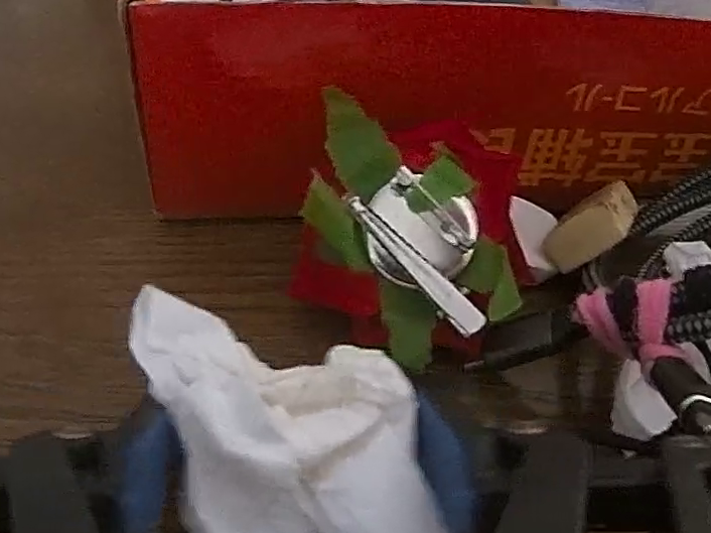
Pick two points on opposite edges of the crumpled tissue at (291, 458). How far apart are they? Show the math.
Real span ≈ 4.3 cm
Endpoints: (182, 491), (417, 420)
Span in the image = √((417 − 182)² + (491 − 420)²) = 245 px
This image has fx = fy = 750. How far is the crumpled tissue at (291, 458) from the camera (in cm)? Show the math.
Distance = focal length × real span / span in the image = 750 × 4.3 / 245 = 13.2 cm
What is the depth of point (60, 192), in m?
0.24
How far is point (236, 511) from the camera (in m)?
0.13
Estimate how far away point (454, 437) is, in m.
0.11
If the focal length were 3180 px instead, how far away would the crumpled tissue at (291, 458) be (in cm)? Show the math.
Distance = focal length × real span / span in the image = 3180 × 4.3 / 245 = 55.8 cm
